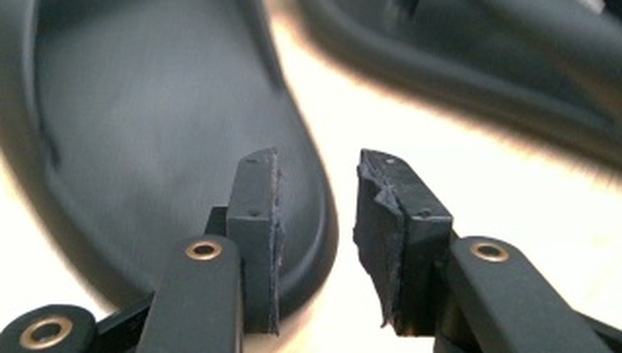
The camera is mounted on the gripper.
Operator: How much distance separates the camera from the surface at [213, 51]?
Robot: It's roughly 17.6 cm from the lens.
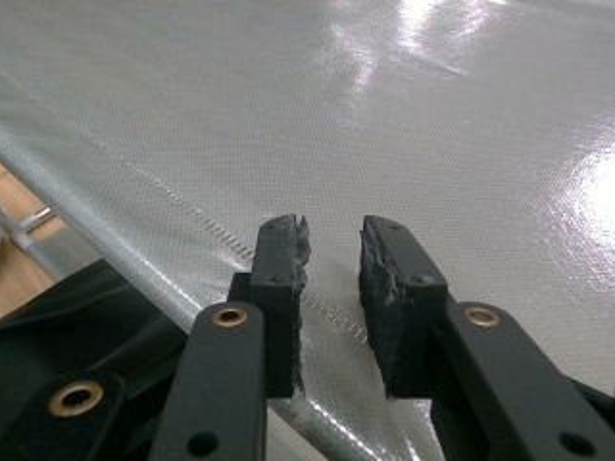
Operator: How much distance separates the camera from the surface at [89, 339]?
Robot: It's roughly 27.7 cm from the lens.
